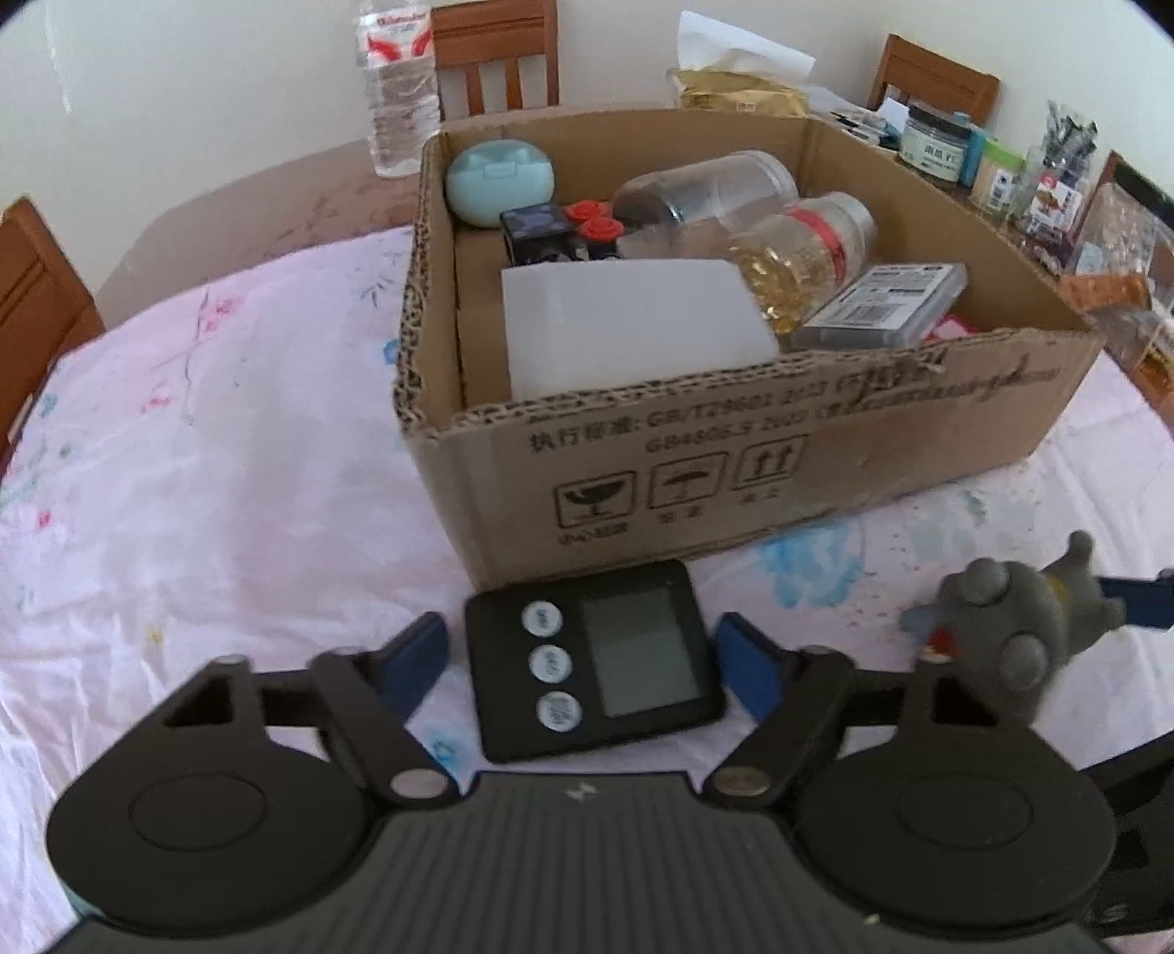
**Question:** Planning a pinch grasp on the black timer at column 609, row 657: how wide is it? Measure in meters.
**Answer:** 0.068 meters

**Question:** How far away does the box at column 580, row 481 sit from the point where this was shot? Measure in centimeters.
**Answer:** 12.7 centimeters

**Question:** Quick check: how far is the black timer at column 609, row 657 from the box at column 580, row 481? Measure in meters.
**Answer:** 0.053 meters

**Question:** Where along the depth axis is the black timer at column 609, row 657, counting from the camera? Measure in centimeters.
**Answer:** 14.7 centimeters

